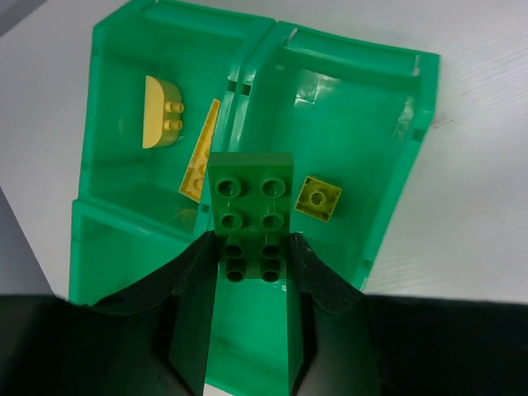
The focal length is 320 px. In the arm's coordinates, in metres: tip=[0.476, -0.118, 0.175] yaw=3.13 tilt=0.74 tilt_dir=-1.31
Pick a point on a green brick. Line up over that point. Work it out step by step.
Green brick: pixel (250, 183)
Spot straight below the gripper: (249, 239)
Gap right in the image ≈ 0.007 m
Gap up in the image ≈ 0.029 m
Image right, in the arm's axes = (cos(yaw), sin(yaw)) = (cos(3.13), sin(3.13)) = (-1.000, 0.012)
Image up, in the arm's axes = (-sin(yaw), cos(yaw)) = (-0.012, -1.000)
Move = gap right × image right + gap up × image up = 0.007 × (-1.000, 0.012) + 0.029 × (-0.012, -1.000) = (-0.007, -0.029) m
Target = tip + move = (0.476, -0.118) + (-0.007, -0.029) = (0.469, -0.147) m
Length of the move = √((-0.007)² + (-0.029)²) = 0.030 m
Already lined up (within 0.02 m)? 0.030 ≥ 0.02, so no
